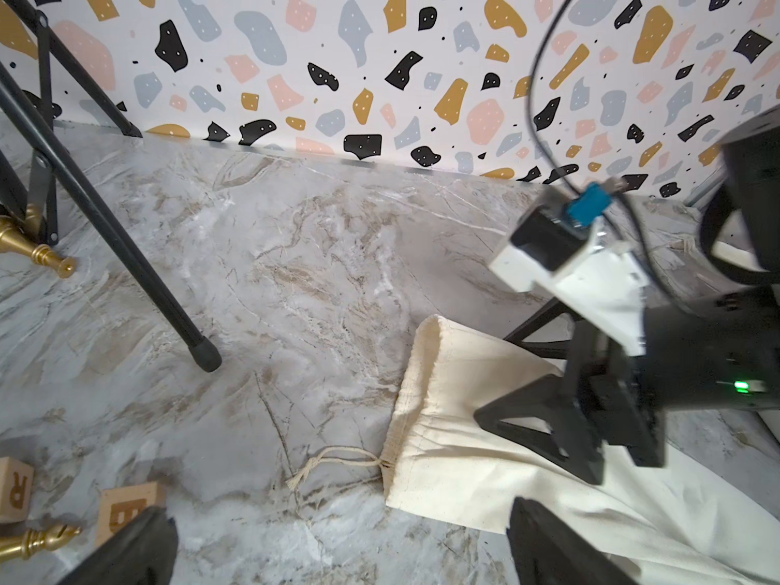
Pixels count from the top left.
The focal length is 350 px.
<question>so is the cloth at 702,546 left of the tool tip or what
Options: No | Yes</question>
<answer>No</answer>
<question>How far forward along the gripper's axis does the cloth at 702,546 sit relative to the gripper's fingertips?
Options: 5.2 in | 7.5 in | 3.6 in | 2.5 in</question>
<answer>3.6 in</answer>
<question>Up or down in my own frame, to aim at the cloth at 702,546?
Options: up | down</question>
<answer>down</answer>
